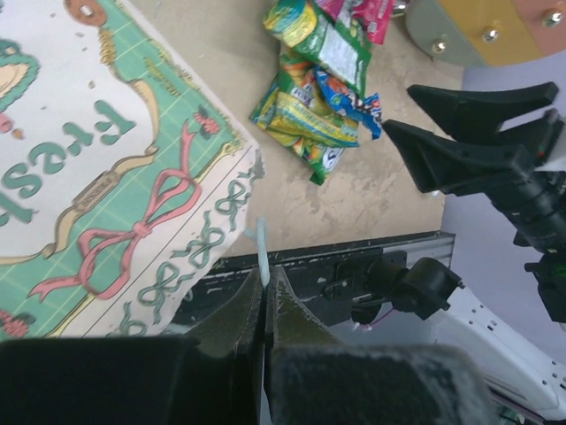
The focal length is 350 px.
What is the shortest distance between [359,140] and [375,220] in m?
0.151

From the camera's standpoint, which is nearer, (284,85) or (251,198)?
(284,85)

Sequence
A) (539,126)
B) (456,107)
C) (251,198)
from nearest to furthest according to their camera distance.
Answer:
1. (539,126)
2. (456,107)
3. (251,198)

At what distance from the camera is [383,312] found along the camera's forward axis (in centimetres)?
68.1

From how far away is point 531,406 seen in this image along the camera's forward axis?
47.2cm

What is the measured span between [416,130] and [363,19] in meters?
0.247

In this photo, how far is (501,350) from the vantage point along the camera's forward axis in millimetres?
470

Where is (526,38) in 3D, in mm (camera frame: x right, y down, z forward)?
(346, -256, 493)

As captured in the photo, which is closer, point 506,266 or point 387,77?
point 387,77

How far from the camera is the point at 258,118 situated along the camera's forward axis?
1.388ft

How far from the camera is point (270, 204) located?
0.475m

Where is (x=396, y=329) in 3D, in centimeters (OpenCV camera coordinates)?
(23.0, 24.0, 72.1)

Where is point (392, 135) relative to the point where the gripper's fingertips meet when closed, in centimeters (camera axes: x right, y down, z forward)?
(10.8, -10.1, 17.9)

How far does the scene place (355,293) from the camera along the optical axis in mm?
610

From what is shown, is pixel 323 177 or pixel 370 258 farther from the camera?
pixel 370 258

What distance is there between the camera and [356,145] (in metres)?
0.459

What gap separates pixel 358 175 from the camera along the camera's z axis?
57.5 cm

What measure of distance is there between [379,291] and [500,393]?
382mm

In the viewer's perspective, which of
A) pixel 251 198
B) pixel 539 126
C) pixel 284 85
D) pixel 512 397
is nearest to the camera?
pixel 539 126

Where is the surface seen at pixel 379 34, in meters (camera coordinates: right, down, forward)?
(0.136, -0.265, 0.502)

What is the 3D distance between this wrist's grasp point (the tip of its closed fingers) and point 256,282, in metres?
0.026

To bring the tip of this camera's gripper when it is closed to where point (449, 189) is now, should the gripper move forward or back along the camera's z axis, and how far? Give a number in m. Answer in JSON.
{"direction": "forward", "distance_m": 0.179}

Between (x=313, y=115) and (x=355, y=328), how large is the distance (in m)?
0.405

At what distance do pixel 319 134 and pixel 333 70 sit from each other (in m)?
0.075

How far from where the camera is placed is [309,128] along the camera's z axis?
41.6 cm

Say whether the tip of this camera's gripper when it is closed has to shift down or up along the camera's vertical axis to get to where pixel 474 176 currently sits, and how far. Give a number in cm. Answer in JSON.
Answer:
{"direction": "up", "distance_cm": 5.8}

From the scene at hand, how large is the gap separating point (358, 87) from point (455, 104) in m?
0.129
